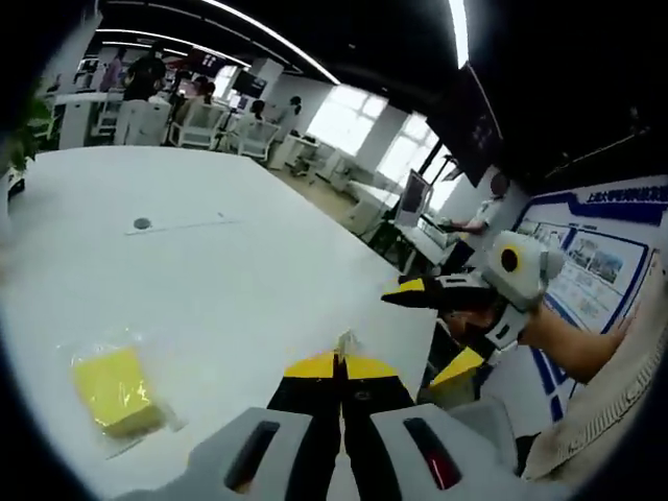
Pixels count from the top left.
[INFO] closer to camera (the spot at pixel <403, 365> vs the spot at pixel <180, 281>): spot at pixel <180, 281>
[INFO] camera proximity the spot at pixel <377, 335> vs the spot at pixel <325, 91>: spot at pixel <377, 335>
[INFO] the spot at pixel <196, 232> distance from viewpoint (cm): 40.7
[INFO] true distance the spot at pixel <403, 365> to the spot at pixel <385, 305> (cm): 19.1
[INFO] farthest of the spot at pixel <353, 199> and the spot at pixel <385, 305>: spot at pixel <353, 199>
